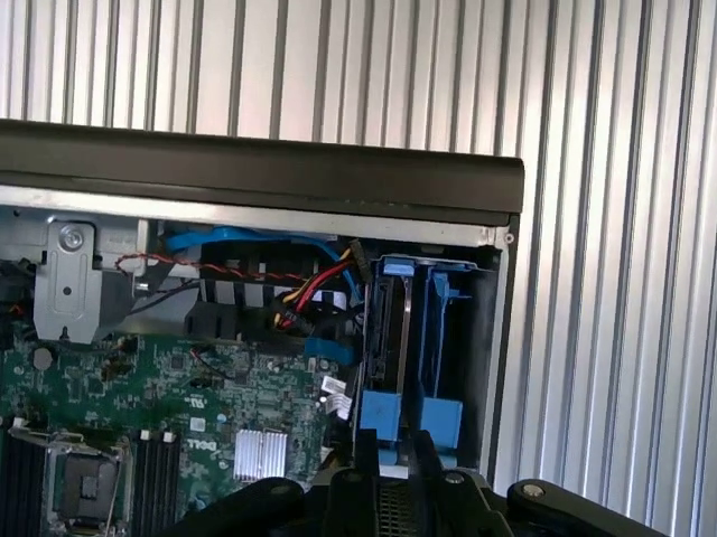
distance from camera to pixel (124,302) (millimetres): 338
the disk at (394,337) depth (millimetres): 249
depth reading for pixel (177,245) (millimetres): 256
deeper of pixel (392,141) and the dark case wall at (279,168): pixel (392,141)
estimated depth of pixel (512,56) (millimetres): 394
viewer distance to pixel (187,154) (millimetres): 233
